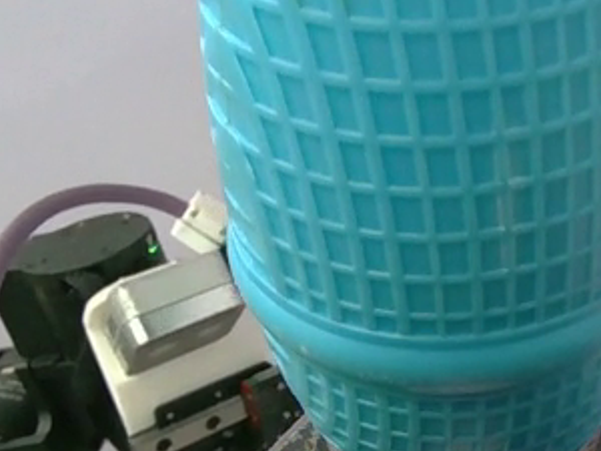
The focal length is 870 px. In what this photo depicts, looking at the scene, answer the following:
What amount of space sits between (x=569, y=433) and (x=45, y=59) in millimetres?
744

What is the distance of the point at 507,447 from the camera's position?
8.8 centimetres

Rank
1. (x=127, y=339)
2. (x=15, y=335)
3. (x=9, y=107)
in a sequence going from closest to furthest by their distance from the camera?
(x=127, y=339), (x=15, y=335), (x=9, y=107)

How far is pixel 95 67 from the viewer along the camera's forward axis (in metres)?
0.788

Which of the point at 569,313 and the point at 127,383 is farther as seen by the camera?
the point at 127,383

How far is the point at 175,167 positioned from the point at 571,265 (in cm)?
76.0

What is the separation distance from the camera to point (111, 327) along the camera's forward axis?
33.6cm

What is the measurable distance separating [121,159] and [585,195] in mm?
762

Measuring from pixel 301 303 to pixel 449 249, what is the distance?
0.052ft

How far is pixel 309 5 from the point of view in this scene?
66 mm

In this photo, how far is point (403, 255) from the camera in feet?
0.241

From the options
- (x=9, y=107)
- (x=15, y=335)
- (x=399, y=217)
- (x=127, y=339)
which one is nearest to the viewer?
(x=399, y=217)

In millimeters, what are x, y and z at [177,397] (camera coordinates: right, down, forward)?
(-45, 66, 347)

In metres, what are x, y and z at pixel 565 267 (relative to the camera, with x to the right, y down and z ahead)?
(0.023, 0.004, 0.073)

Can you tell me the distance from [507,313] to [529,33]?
25mm

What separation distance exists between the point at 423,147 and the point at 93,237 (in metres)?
0.353

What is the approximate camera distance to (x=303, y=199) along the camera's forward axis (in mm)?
75

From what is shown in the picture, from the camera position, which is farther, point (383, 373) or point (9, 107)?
point (9, 107)

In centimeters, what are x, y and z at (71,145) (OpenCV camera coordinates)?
(-18.7, -6.6, 80.1)

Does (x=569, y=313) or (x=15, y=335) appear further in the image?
(x=15, y=335)

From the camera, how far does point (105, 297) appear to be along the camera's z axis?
0.337 meters

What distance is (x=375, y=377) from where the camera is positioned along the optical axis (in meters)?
0.081

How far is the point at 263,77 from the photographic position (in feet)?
0.233
